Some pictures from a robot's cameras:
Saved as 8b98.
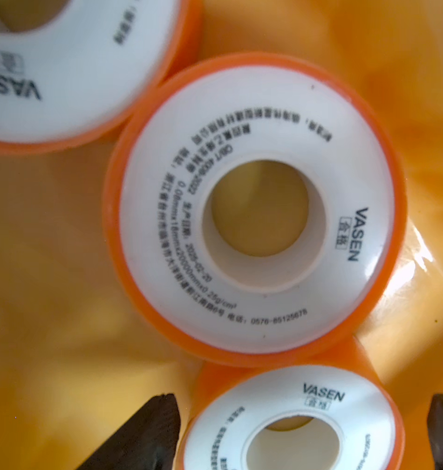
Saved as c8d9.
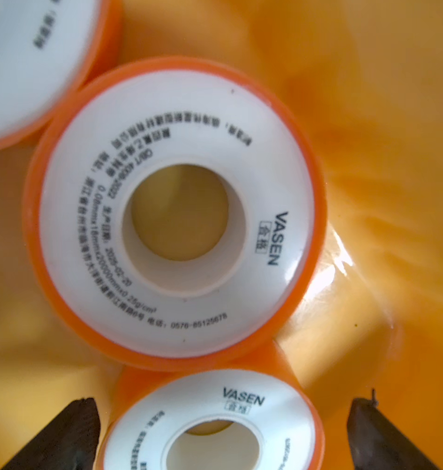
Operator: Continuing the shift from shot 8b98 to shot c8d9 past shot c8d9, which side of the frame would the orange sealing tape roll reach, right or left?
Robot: left
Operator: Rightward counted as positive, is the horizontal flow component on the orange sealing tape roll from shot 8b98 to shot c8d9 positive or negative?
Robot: negative
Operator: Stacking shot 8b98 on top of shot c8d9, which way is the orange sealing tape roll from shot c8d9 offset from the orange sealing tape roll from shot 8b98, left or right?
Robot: left
